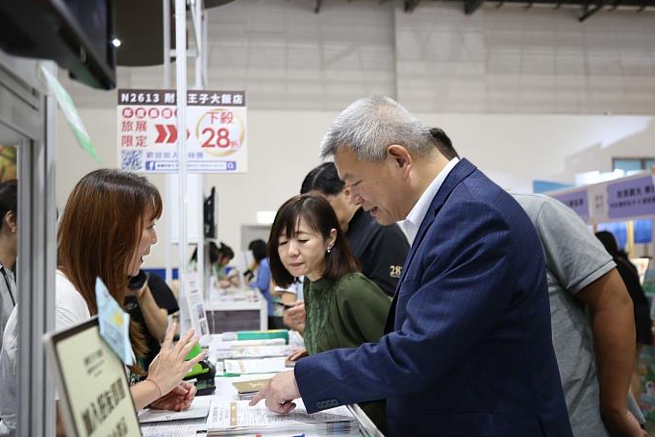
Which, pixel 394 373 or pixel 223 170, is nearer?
pixel 394 373

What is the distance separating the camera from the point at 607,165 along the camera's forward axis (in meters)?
11.3

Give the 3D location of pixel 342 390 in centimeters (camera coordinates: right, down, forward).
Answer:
(3, 37, 123)

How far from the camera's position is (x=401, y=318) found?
1333 millimetres

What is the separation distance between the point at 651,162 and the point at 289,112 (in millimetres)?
7108

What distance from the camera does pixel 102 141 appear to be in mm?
10277

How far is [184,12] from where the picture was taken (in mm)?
3034

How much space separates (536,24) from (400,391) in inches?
502

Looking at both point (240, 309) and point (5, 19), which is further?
point (240, 309)

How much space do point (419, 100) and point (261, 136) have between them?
10.6 ft

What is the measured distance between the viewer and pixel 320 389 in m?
1.25

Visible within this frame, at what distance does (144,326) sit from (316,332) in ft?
4.75

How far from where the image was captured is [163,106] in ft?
10.9

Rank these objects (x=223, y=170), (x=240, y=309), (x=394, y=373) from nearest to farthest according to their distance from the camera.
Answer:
(x=394, y=373)
(x=223, y=170)
(x=240, y=309)

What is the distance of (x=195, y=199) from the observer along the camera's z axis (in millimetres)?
4365

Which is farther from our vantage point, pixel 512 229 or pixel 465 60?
pixel 465 60

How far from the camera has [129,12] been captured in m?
4.36

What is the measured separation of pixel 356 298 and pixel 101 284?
126cm

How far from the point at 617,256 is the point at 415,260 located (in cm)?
305

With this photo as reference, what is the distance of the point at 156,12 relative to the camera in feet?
14.5

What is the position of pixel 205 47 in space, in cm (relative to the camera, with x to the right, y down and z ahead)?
(-122, -171, 579)

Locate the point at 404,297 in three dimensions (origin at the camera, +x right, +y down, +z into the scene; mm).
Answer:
(177, 181, 1331)

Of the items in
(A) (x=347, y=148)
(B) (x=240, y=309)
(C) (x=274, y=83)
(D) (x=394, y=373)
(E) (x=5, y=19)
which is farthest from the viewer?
(C) (x=274, y=83)
